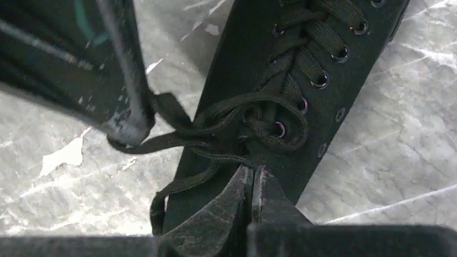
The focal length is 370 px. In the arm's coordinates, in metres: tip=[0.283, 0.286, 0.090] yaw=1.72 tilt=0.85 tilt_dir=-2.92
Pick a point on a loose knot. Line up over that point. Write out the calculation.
Loose knot: pixel (245, 119)
Going straight down, the gripper lands at: (274, 156)
Offset right in the image: about -0.009 m
Offset up in the image: about 0.023 m
Image right, in the arm's axes = (cos(yaw), sin(yaw)) = (cos(1.72), sin(1.72)) = (-0.149, 0.989)
Image up, in the arm's axes = (-sin(yaw), cos(yaw)) = (-0.989, -0.149)
Move = offset right * image right + offset up * image up = -0.009 * (-0.149, 0.989) + 0.023 * (-0.989, -0.149) = (-0.021, -0.012) m
Target = tip + move = (0.283, 0.286) + (-0.021, -0.012) = (0.262, 0.274) m
Distance to move = sqrt((-0.021)^2 + (-0.012)^2) = 0.024 m
Lined up to begin with (within 0.02 m)? 0.024 >= 0.02, so no
